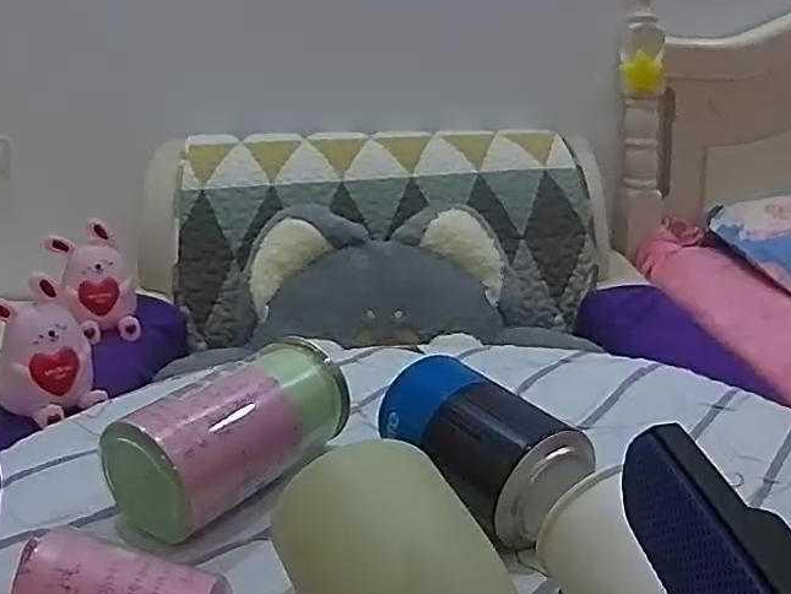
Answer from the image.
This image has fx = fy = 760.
If a detector's box for the pale green cup at (400, 586) landed squarely on the white paper cup at (618, 589), is the box displaced to the left or right of where it belongs?

Right.

Using a camera frame where z increases straight out from the lens, is the z value of the pale green cup at (400, 586) larger than that of the pink-and-green tumbler at (222, 454)?

No.

In the camera view, does sliding the white paper cup at (618, 589) away from the pale green cup at (400, 586) mean moving it right or left?

Right.

If a torch held at the camera lights two identical objects, which ends up lit more strongly, the pink-and-green tumbler at (222, 454) or the white paper cup at (618, 589)?

The white paper cup.

Would `dist(the blue-capped bottle at (483, 448)) > dist(the white paper cup at (618, 589))` evaluate to true, with dist measured from the camera?

Yes.

Which direction, left or right, would you tug the pink-and-green tumbler at (222, 454) to get it nearer the middle of the image?

Right.

